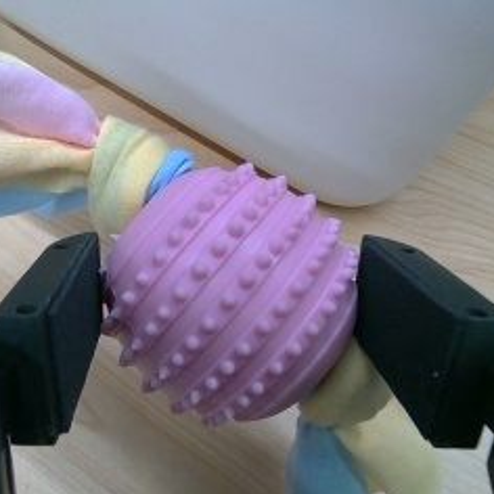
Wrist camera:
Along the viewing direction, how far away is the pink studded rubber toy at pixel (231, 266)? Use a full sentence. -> The photo places the pink studded rubber toy at pixel (231, 266) at a depth of 0.08 meters.
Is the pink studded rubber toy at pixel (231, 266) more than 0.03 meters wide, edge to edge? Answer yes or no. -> Yes
